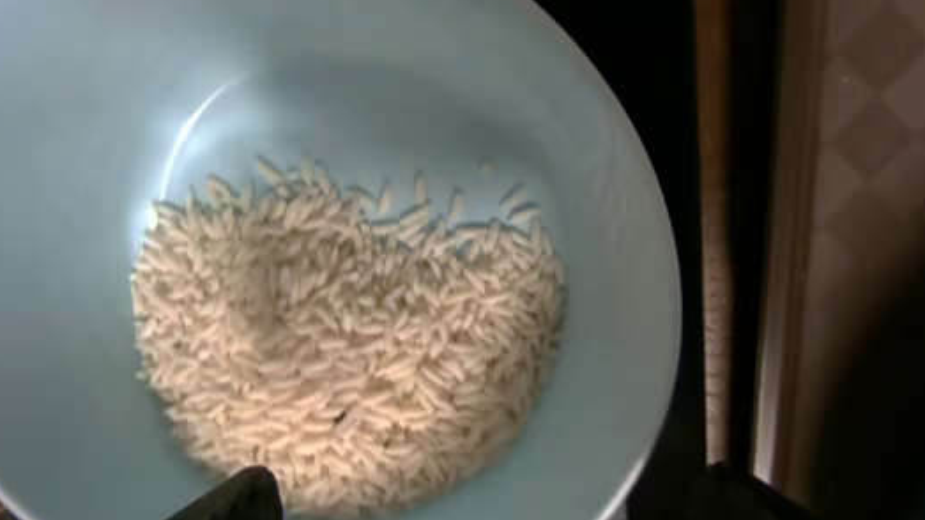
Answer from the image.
Bucketing x into two bins where bin 0 is the right half, which does the part of the bowl at x=114, y=80 fall in, column 1 or column 0?
[1] column 1
[2] column 0
[1] column 1

Would lifting the bowl at x=114, y=80 straight up in the picture leave it on the left side of the image?
[1] yes
[2] no
[1] yes

